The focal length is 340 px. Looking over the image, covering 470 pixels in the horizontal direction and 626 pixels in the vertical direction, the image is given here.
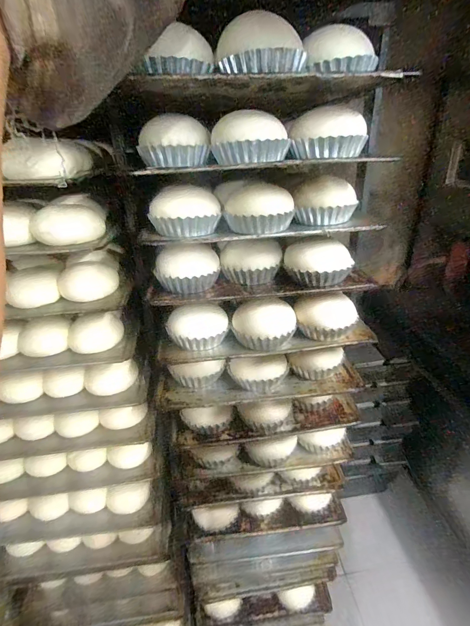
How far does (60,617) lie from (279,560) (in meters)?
0.52

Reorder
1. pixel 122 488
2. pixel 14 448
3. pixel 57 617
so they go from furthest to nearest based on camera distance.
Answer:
pixel 57 617 → pixel 122 488 → pixel 14 448

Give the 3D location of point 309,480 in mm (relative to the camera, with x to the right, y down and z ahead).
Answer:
(144, 325, 653)

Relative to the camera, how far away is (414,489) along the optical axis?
4.494 ft

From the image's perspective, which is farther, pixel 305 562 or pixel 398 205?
pixel 398 205

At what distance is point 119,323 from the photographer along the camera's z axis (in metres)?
0.54

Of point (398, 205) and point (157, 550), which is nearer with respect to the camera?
point (157, 550)

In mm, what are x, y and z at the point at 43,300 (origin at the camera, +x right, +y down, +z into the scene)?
(-269, -18, 475)

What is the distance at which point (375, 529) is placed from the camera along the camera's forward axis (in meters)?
1.40

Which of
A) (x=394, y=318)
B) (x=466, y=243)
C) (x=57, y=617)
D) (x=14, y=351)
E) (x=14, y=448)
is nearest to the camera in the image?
(x=14, y=351)

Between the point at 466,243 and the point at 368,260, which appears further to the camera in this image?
the point at 368,260

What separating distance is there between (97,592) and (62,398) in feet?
1.77

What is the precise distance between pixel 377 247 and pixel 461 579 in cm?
128.5

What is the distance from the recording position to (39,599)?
29.44 inches

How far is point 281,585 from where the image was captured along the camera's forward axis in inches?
31.67

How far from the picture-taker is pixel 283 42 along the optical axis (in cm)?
36.3

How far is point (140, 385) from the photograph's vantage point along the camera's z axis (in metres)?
0.57

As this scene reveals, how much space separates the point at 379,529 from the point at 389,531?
40 millimetres

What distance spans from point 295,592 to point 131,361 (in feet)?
2.38

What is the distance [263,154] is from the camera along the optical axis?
0.40 metres

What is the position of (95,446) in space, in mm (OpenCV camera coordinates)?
(-242, 231, 587)

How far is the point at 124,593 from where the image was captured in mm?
787

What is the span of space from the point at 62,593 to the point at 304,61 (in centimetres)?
107.2
